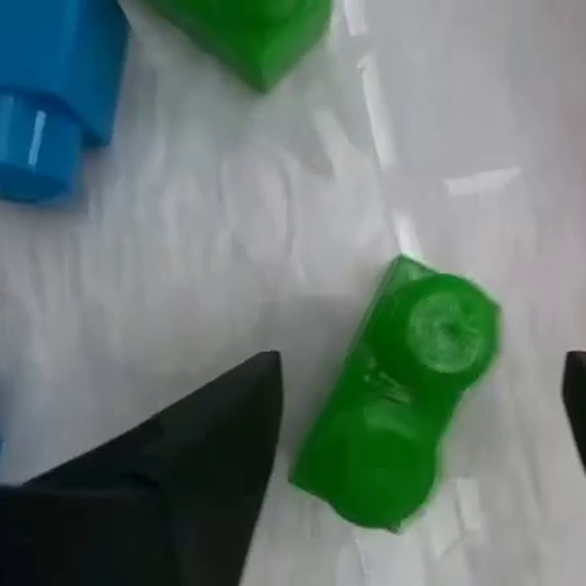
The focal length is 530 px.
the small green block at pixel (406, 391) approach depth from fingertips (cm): 1
